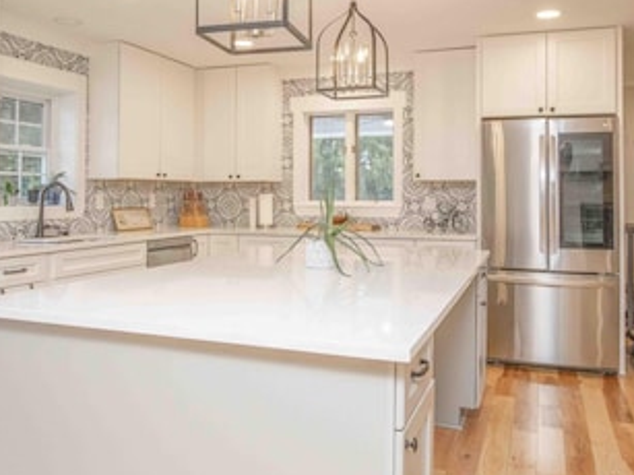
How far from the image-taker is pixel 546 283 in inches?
176

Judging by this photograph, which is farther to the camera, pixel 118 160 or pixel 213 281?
pixel 118 160

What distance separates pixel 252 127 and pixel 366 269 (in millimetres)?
3060

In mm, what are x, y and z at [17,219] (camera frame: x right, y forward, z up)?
(-1933, 4189, 121)

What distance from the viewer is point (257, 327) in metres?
1.58

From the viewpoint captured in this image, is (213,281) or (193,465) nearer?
(193,465)

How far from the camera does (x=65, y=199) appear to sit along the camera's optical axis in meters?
4.60

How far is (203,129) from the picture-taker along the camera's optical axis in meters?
5.66

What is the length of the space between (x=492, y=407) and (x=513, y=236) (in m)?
1.27

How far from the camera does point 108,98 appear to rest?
4.65 metres

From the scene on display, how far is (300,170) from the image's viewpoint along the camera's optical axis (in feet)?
18.9

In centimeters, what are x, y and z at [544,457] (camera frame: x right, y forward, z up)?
(102, 306, -98)

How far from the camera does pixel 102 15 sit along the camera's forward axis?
156 inches

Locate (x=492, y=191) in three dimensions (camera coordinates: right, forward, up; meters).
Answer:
(1.21, 4.54, 0.33)

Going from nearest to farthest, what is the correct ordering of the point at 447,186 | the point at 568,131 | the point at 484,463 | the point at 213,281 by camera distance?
the point at 213,281 < the point at 484,463 < the point at 568,131 < the point at 447,186

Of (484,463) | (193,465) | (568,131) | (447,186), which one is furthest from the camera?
(447,186)

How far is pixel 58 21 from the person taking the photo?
162 inches

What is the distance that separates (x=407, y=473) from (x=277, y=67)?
4539 mm

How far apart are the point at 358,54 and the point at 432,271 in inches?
42.9

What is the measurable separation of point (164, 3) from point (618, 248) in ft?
10.7

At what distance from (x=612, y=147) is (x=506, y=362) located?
5.31 ft

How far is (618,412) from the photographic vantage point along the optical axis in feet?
12.1

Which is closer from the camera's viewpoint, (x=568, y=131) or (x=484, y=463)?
(x=484, y=463)
